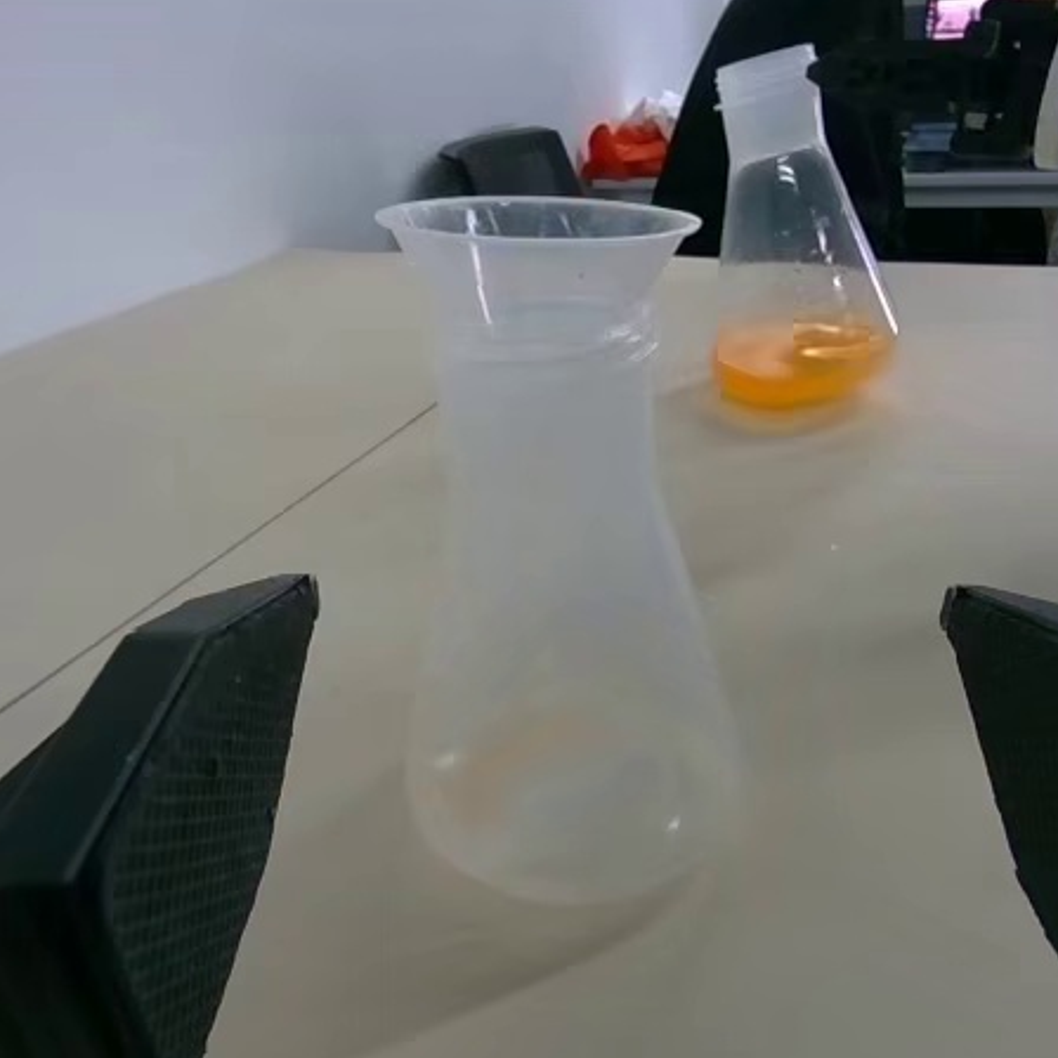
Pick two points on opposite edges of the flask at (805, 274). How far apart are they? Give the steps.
Real size ≈ 15.7 cm
Edges: (805, 46), (805, 405)
Size in pixels = 405 - 46 = 359 px
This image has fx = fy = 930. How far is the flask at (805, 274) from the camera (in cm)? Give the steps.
Distance = focal length × real size / size in pixels = 930 × 15.7 / 359 = 40.7 cm
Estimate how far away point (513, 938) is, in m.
0.207
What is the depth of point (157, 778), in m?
0.063
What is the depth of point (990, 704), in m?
0.093
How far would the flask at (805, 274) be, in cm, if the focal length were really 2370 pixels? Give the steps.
Distance = focal length × real size / size in pixels = 2370 × 15.7 / 359 = 103.6 cm
